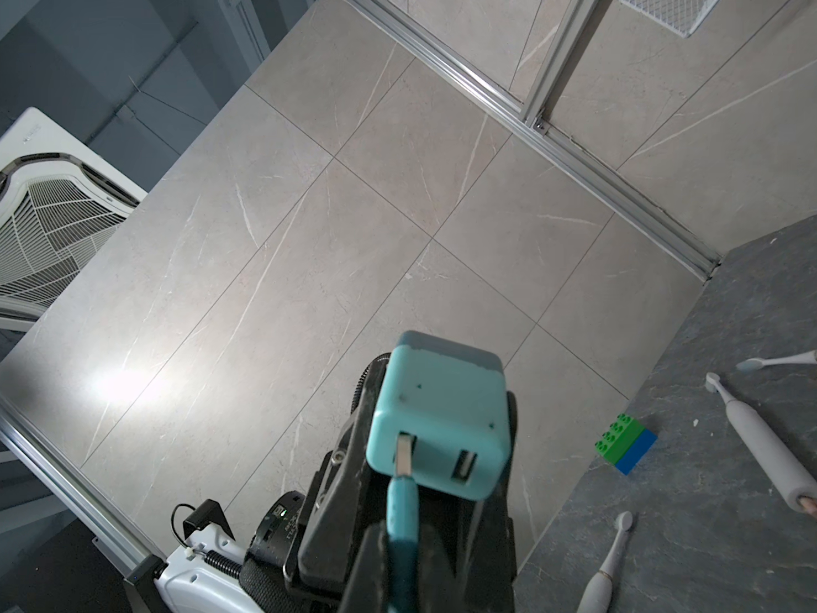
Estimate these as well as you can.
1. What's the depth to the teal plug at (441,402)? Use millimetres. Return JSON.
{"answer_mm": 109}
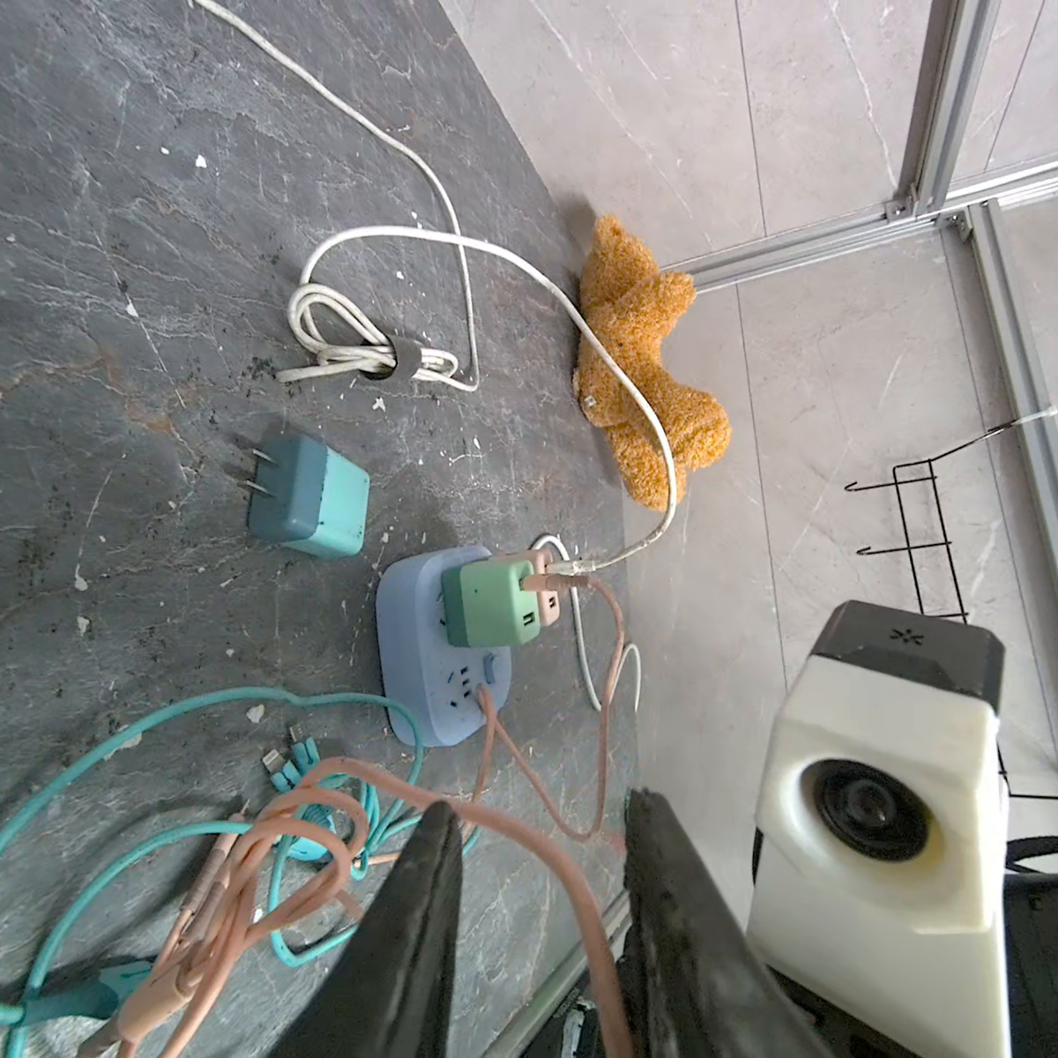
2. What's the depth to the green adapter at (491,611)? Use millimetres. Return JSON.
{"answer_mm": 309}
